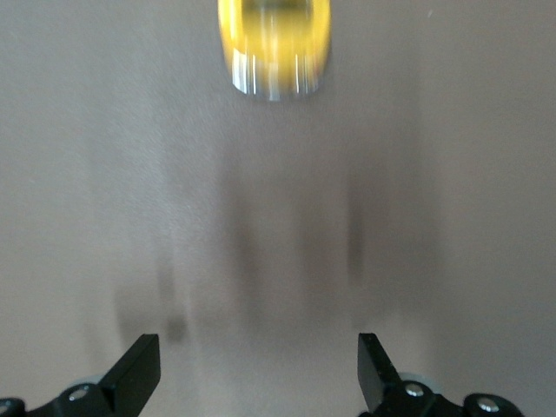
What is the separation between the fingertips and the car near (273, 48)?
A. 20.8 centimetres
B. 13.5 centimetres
B. 13.5 centimetres
